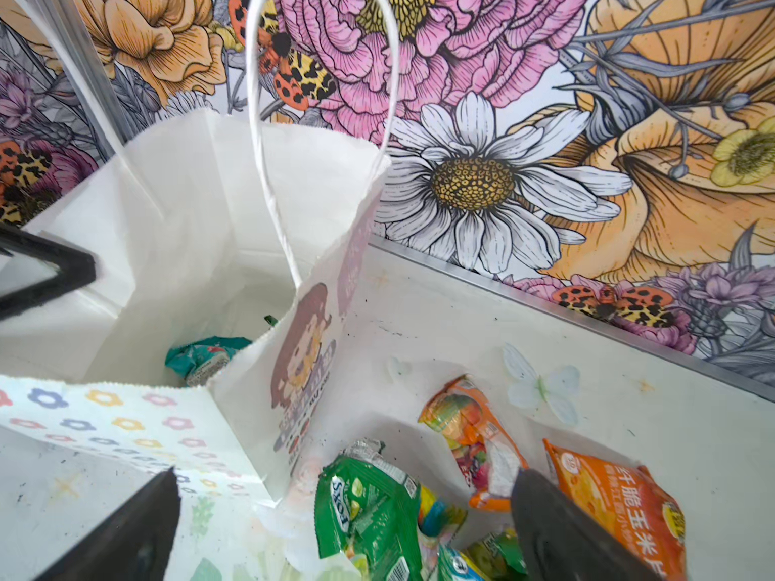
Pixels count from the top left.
Horizontally in the camera view, the space between the orange packet at (620,495) and the green snack packet at (367,497) lies on which side of the orange packet at (620,495), right or left? -> left
Seen from the camera, in which direction would pushing the orange packet at (620,495) sideways never bring it nearer to the green snack packet at (367,497): right or left? -> right
